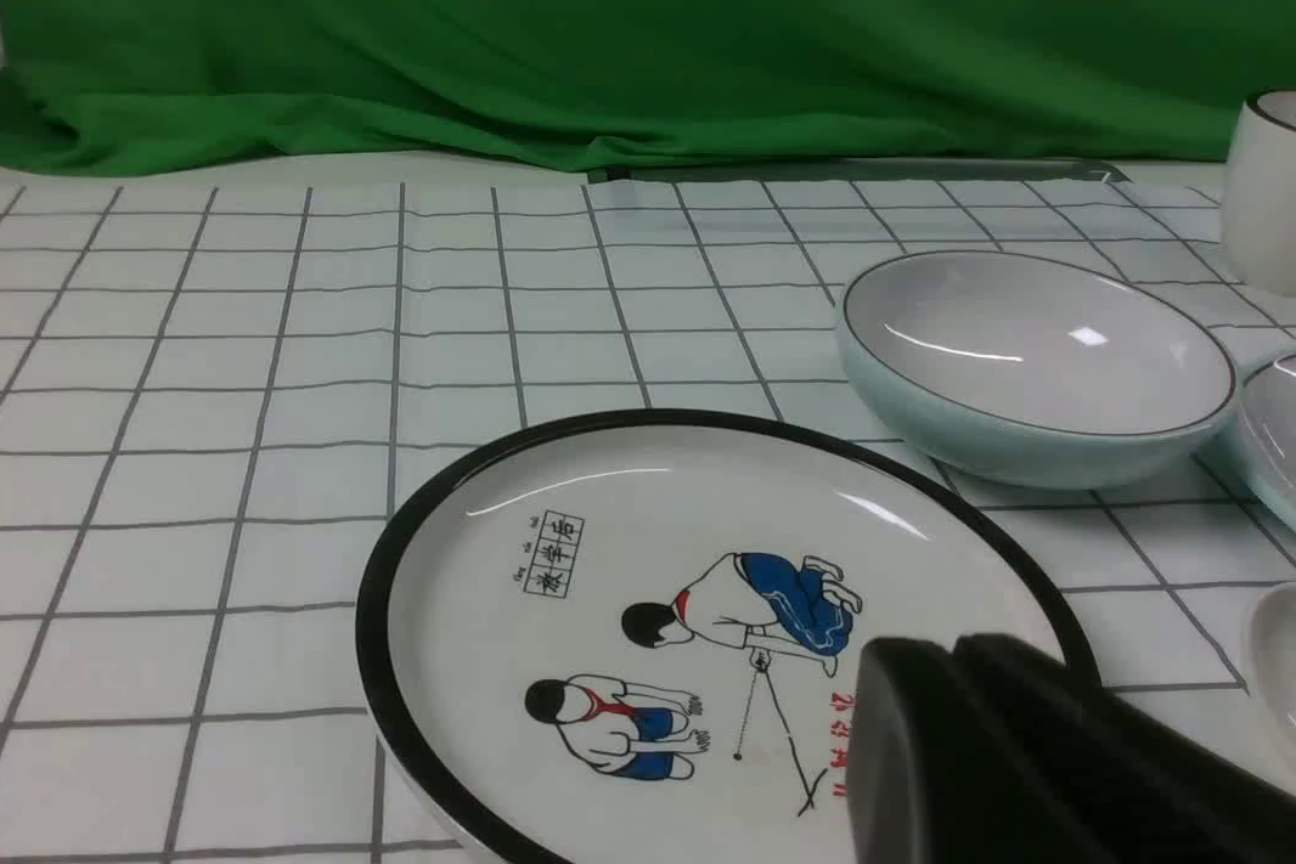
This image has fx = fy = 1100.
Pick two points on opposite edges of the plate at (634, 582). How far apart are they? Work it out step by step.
Real span ≈ 18.6 cm
Edge pixels: (356, 636), (1082, 636)
Span in the image = 1082 - 356 = 726 px
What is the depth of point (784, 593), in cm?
31.8
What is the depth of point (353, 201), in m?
0.550
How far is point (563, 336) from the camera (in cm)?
44.9
